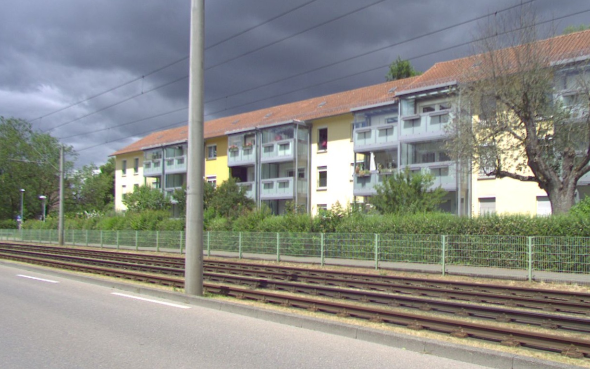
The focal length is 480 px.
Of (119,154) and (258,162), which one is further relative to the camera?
(119,154)

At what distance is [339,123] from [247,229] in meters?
12.0

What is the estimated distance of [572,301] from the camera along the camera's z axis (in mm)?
8103

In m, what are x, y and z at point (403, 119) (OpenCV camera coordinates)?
(5.73, -3.32, 24.97)

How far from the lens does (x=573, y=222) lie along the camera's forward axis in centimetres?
1291

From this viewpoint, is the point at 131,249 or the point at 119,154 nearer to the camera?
the point at 131,249

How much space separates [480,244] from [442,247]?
2.30 metres

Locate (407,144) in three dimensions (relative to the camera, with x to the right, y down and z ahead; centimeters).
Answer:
(621, -215, 2605)

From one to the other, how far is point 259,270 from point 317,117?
61.8 feet

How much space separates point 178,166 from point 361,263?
94.6 ft

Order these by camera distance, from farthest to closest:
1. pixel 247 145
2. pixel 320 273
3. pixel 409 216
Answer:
pixel 247 145 → pixel 409 216 → pixel 320 273

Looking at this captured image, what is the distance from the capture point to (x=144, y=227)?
31993 mm

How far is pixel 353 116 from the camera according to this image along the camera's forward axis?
32.0 metres

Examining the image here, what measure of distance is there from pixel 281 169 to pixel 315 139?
3.93 metres

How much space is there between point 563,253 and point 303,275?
784 cm

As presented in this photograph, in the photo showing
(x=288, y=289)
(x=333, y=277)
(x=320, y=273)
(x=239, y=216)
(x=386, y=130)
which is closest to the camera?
(x=288, y=289)

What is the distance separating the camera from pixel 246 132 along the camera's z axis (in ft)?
121

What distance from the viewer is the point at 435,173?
939 inches

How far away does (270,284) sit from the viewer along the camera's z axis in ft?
39.7

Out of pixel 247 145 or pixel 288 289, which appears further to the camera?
pixel 247 145

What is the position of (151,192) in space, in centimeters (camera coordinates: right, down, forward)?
(-1156, 71, 4051)

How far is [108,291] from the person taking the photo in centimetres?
1050

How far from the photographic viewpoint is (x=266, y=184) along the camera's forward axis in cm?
3492
